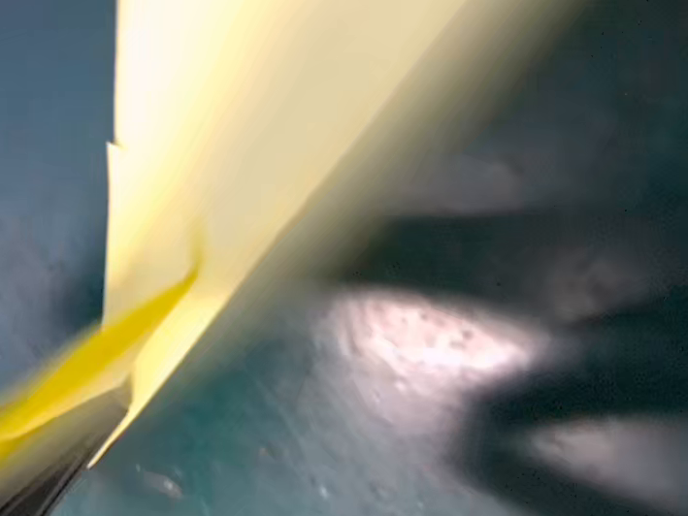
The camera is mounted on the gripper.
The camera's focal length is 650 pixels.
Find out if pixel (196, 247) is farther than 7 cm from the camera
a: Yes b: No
a
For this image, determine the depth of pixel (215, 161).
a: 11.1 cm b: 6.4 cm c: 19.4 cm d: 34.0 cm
a
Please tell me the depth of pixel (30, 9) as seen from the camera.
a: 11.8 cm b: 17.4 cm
a
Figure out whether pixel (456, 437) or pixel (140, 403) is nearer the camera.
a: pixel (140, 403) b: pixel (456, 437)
b
